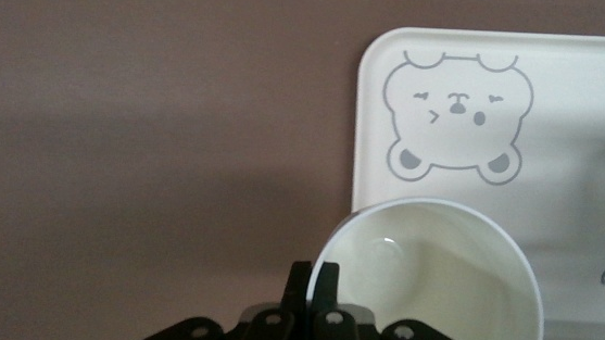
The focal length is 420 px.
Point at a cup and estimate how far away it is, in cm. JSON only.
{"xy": [427, 260], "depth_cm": 20.2}
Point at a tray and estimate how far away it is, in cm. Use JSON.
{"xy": [524, 127], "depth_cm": 28.9}
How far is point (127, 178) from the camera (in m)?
0.300
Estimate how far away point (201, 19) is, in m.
0.292
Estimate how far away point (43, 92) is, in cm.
29.8
